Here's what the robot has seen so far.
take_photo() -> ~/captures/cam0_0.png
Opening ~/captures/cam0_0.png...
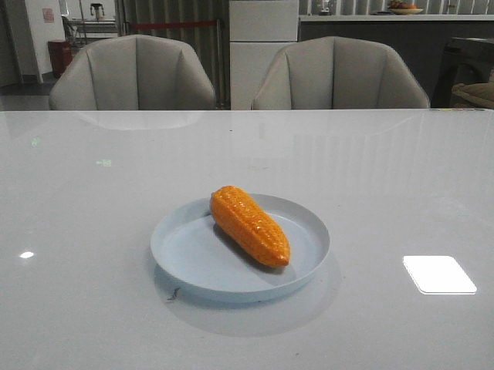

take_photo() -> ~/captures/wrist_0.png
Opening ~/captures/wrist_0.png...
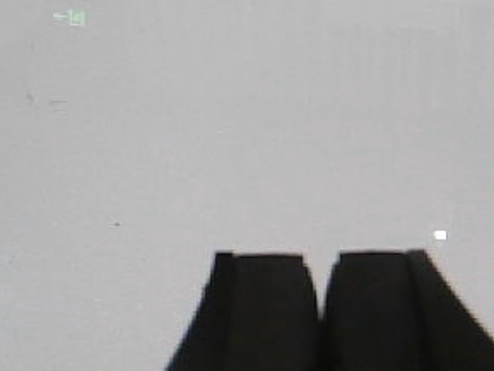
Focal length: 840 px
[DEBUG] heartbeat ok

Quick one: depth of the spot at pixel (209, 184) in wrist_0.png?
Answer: 48.5 centimetres
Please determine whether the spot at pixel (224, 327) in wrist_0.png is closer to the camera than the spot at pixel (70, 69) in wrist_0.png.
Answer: yes
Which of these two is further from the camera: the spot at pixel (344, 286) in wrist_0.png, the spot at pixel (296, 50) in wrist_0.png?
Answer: the spot at pixel (296, 50) in wrist_0.png
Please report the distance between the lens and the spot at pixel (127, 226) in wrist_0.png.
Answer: 45.4 centimetres
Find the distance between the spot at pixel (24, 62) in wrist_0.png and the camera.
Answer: 63.9 centimetres
